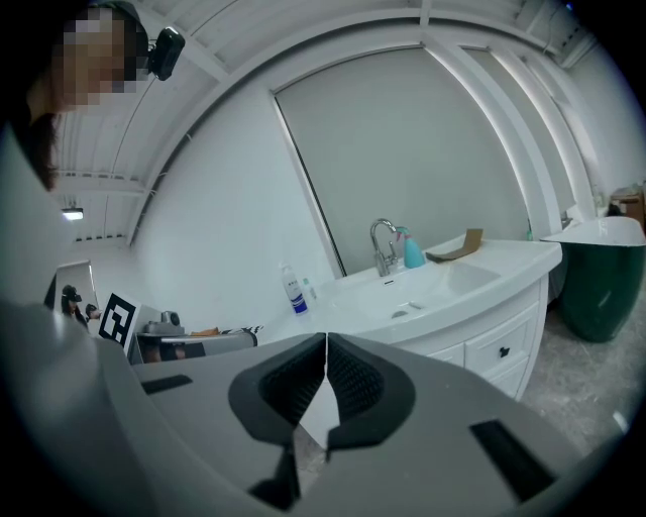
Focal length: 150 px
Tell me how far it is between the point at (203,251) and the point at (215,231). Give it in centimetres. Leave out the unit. 25.6
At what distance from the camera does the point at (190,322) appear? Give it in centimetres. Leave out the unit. 135.8
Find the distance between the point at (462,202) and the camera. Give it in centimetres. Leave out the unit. 76.4
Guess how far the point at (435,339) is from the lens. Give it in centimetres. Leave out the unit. 30.0
